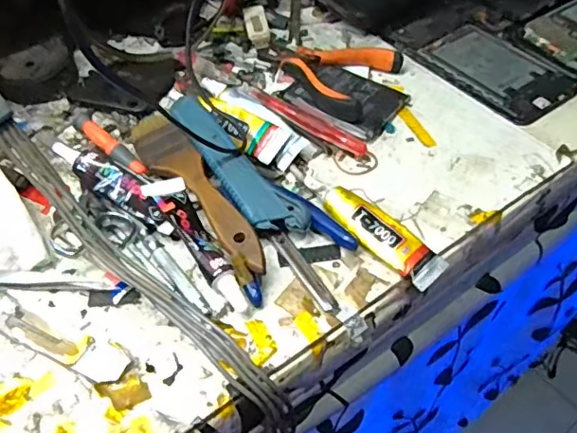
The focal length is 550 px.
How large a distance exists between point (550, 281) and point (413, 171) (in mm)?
332

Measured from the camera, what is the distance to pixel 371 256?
1.141ft

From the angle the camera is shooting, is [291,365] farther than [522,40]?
No

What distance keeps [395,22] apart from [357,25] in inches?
1.41

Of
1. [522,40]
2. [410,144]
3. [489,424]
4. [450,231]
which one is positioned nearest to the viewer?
[450,231]

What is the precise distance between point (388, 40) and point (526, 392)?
3.160 ft

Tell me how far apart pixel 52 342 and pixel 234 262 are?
0.111 m

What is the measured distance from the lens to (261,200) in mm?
354

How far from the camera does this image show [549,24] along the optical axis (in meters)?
0.491

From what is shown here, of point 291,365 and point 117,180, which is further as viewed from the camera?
point 117,180

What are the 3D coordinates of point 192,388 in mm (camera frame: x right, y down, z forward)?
(-51, 92, 292)

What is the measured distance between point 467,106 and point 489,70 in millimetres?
47

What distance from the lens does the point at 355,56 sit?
0.468m

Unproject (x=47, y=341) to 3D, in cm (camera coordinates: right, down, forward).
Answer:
(-13.6, 7.0, 30.7)

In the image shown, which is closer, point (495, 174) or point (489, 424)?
point (495, 174)

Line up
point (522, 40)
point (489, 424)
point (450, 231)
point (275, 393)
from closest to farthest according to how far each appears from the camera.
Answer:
point (275, 393) → point (450, 231) → point (522, 40) → point (489, 424)

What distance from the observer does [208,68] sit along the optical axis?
1.517ft

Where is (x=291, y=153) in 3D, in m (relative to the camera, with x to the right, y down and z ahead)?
(0.002, -0.045, 0.395)

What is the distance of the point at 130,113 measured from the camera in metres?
0.435

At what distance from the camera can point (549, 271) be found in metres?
0.597

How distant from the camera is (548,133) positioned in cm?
42.2

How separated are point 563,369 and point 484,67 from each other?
986 mm

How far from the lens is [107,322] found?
1.050 ft
